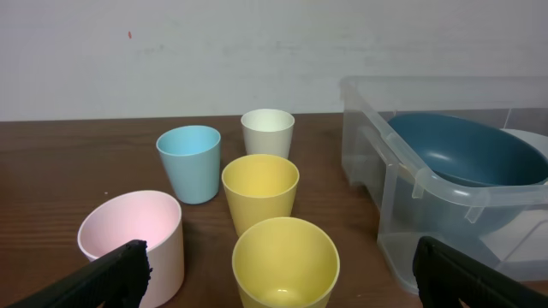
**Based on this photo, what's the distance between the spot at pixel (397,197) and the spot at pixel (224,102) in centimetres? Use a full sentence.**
The real-world distance between the spot at pixel (397,197) and the spot at pixel (224,102) is approximately 42.4 centimeters.

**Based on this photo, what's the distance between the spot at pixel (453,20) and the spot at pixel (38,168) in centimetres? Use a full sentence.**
The real-world distance between the spot at pixel (453,20) and the spot at pixel (38,168) is approximately 77.3 centimeters.

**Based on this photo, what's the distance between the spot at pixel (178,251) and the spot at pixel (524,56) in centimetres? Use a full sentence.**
The real-world distance between the spot at pixel (178,251) and the spot at pixel (524,56) is approximately 76.5 centimeters.

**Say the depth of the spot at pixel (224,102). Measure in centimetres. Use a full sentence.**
Measured from the camera, the spot at pixel (224,102) is 58.3 centimeters away.

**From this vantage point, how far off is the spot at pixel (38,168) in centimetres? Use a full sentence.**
The spot at pixel (38,168) has a depth from the camera of 42.3 centimeters.

